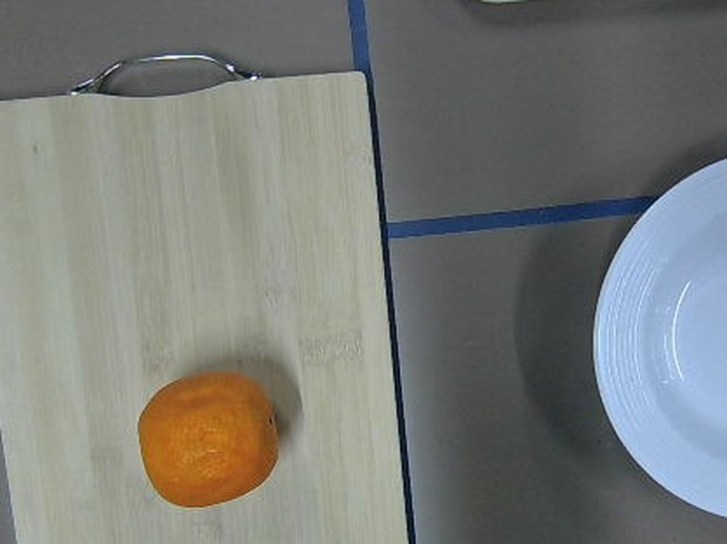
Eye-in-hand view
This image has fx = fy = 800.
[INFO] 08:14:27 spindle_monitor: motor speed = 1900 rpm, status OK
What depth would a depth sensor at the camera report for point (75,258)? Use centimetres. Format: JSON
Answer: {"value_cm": 50.0}
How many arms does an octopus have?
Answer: An octopus has eight arms.
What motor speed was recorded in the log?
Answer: 1900 rpm
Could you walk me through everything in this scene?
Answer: An orange citrus fruit rests on a light wooden cutting board with a curved metal handle. To the right, part of a round white dish sits on a grey-brown surface marked with blue lines. A sliver of another pale object peeks in at the top edge.
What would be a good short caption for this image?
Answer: Orange fruit on a wooden cutting board
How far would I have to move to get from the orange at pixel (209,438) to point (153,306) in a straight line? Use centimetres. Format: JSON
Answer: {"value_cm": 10.3}
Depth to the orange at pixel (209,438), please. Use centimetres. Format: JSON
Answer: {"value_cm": 43.6}
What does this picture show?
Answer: It shows a view from above of an orange fruit on a wooden cutting board, with a white dish partly visible to the right.
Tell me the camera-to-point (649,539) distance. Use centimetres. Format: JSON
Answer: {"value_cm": 50.0}
